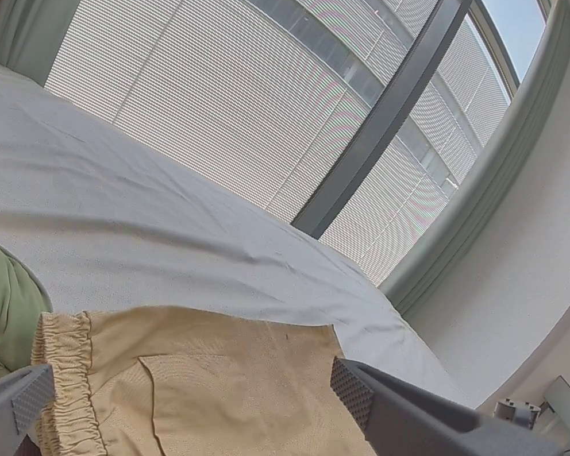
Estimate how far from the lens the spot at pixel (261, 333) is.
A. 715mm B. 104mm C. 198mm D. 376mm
D.
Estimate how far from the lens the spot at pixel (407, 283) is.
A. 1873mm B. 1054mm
A.
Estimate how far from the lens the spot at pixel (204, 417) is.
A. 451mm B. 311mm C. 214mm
C.
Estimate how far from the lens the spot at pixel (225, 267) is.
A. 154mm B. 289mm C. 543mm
C.
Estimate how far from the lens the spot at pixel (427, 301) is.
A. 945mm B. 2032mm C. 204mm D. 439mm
B.
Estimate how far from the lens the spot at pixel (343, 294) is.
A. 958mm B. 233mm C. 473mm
A.
